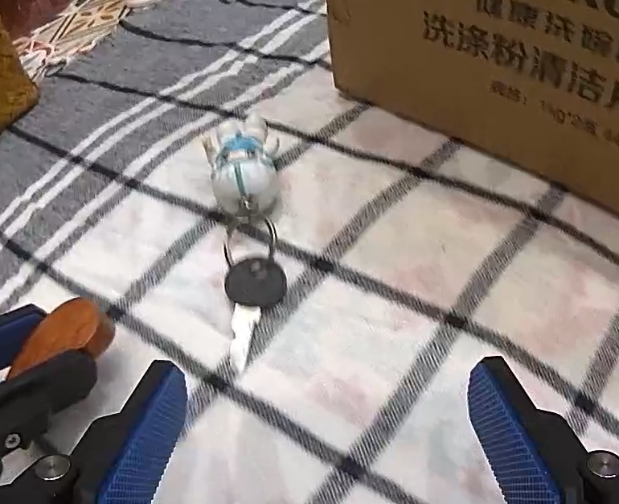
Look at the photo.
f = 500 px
* **closer: the spot at (98, 6) or the spot at (387, 285):** The spot at (387, 285).
* **camera range to the spot at (328, 468):** 5.5 in.
* **larger camera distance the spot at (469, 138) or the spot at (297, 295):** The spot at (469, 138).
